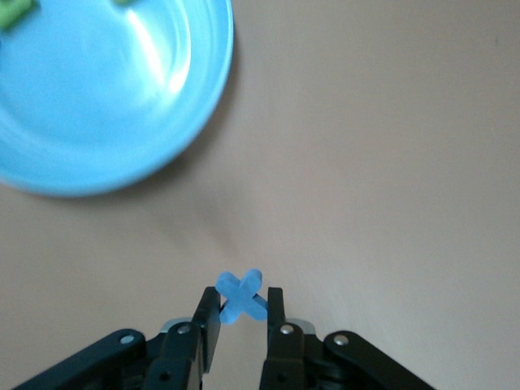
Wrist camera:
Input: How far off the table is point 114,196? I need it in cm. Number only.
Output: 0.0
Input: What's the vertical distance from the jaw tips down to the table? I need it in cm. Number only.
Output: 5.9
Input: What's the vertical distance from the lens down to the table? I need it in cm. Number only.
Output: 22.2
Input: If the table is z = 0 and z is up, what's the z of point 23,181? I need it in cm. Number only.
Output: 2.5
